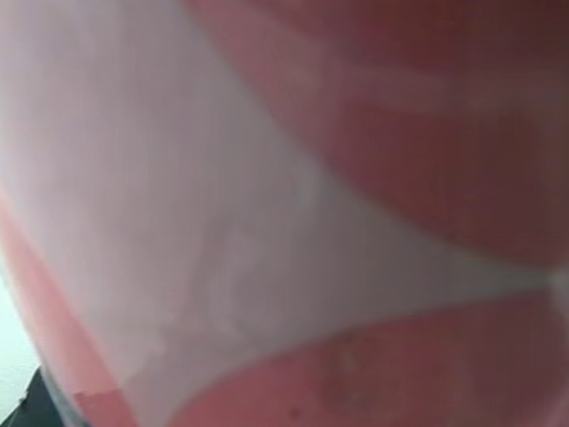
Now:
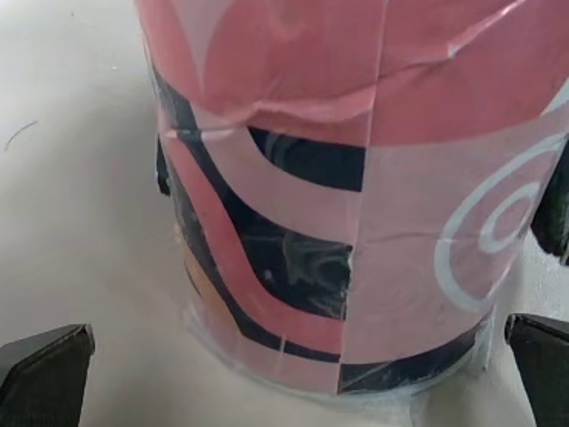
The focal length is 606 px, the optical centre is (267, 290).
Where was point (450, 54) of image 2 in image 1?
moved
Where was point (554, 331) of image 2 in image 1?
on the gripper
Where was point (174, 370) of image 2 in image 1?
out of view
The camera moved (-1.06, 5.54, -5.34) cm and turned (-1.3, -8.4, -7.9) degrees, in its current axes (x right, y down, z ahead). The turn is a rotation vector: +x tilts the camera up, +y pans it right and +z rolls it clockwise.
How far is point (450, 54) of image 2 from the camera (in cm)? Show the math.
Same point in image 1: it moved, so can't triangulate
Depth by eye ≈ 5.9 cm
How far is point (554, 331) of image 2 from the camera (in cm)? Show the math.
Same point in image 1: it moves with the camera, so can't triangulate
Depth by eye ≈ 9.1 cm
